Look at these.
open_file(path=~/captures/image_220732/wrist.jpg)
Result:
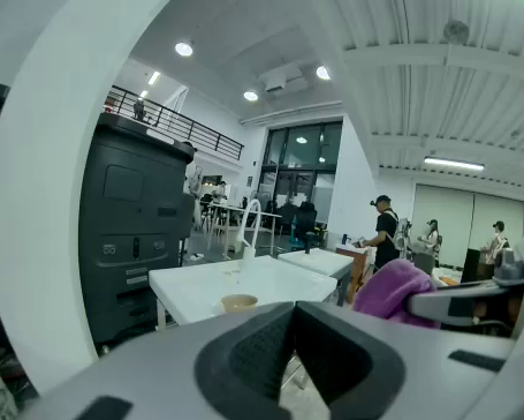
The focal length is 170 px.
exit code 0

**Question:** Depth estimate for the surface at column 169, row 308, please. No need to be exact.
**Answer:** 42 centimeters

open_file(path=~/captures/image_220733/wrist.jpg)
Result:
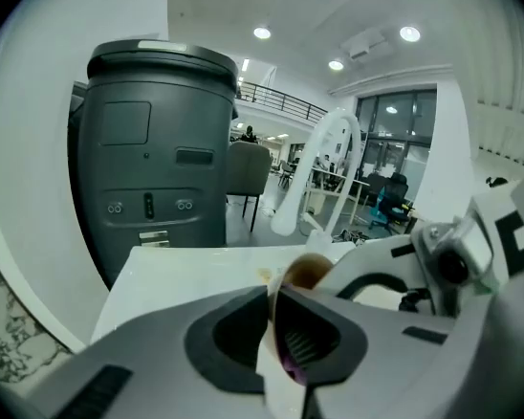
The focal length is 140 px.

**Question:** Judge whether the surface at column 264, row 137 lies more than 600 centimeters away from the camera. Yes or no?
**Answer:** no

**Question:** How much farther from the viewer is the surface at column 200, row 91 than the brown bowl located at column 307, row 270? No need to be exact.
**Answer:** 22 centimeters

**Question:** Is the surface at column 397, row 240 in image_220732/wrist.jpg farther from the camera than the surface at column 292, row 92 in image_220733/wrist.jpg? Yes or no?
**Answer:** no

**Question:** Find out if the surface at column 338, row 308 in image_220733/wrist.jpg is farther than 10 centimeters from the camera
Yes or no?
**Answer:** no

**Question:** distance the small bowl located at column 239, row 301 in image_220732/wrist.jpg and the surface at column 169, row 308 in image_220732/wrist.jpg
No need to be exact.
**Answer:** 20 centimeters

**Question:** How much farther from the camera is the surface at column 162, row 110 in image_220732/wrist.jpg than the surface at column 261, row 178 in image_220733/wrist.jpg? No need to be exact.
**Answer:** 311 centimeters

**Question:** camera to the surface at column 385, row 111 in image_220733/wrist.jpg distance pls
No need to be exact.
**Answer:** 298 centimeters

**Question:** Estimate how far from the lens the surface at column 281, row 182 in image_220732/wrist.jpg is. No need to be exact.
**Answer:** 566 centimeters

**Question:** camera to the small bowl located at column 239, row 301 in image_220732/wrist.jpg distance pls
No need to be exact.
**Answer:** 49 centimeters

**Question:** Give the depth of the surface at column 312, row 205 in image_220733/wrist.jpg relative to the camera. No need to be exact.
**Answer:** 217 centimeters

